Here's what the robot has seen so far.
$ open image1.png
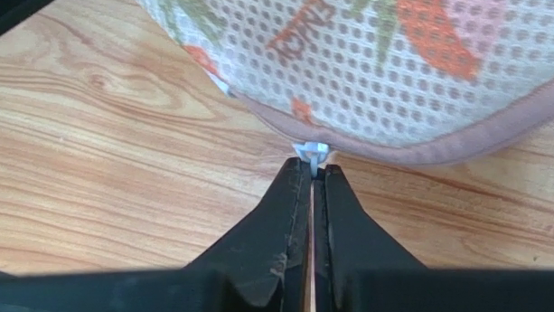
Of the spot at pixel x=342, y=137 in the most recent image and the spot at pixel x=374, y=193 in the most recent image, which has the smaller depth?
Going with the spot at pixel x=342, y=137 in the most recent image.
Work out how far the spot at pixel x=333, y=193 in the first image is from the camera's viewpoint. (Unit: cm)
Estimated at 12cm.
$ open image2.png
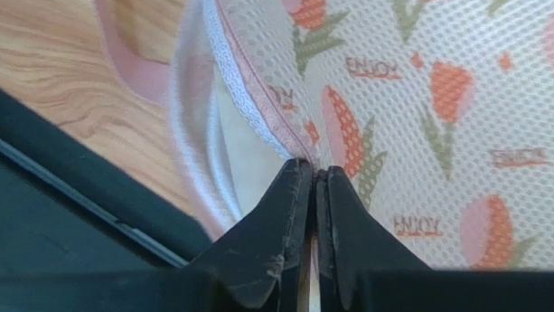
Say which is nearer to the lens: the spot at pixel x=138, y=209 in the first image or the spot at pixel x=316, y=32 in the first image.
The spot at pixel x=316, y=32 in the first image, by the look of it.
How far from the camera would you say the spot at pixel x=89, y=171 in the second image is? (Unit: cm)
Estimated at 28cm.
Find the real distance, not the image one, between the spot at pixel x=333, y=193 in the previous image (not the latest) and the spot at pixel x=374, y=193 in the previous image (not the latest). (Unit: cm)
About 5cm.
